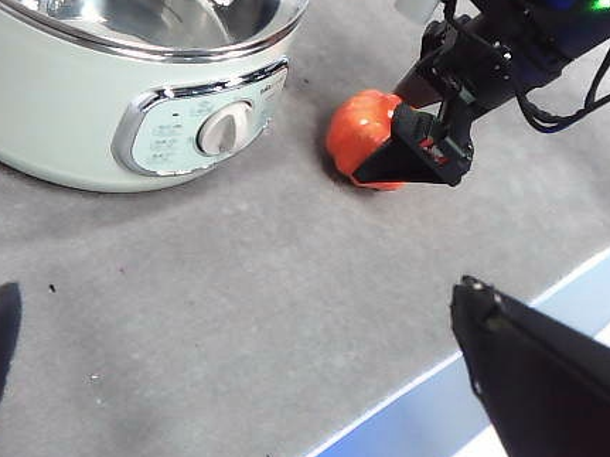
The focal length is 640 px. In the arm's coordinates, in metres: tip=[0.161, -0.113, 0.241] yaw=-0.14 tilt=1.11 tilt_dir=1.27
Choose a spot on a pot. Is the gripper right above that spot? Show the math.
Pot: pixel (162, 67)
Spot straight below the gripper: below the image
Offset right in the image ~ -0.009 m
Offset up in the image ~ 0.195 m
Image right, in the arm's axes = (cos(yaw), sin(yaw)) = (cos(-0.14), sin(-0.14)) = (0.990, -0.140)
Image up, in the arm's axes = (-sin(yaw), cos(yaw)) = (0.140, 0.990)
Move = offset right * image right + offset up * image up = -0.009 * (0.990, -0.140) + 0.195 * (0.140, 0.990) = (0.018, 0.194) m
Goal = tip + move = (0.161, -0.113) + (0.018, 0.194) = (0.179, 0.081) m
Length of the move = sqrt(0.018**2 + 0.194**2) = 0.195 m
Lined up (within 0.02 m)? 0.195 >= 0.02, so no
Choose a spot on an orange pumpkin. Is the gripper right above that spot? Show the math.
Orange pumpkin: pixel (363, 120)
Spot straight below the gripper: below the image
Offset right in the image ~ 0.155 m
Offset up in the image ~ 0.281 m
Image right, in the arm's axes = (cos(yaw), sin(yaw)) = (cos(-0.14), sin(-0.14)) = (0.990, -0.140)
Image up, in the arm's axes = (-sin(yaw), cos(yaw)) = (0.140, 0.990)
Move = offset right * image right + offset up * image up = 0.155 * (0.990, -0.140) + 0.281 * (0.140, 0.990) = (0.193, 0.256) m
Goal = tip + move = (0.161, -0.113) + (0.193, 0.256) = (0.354, 0.143) m
Length of the move = sqrt(0.193**2 + 0.256**2) = 0.321 m
Lined up (within 0.02 m)? 0.321 >= 0.02, so no
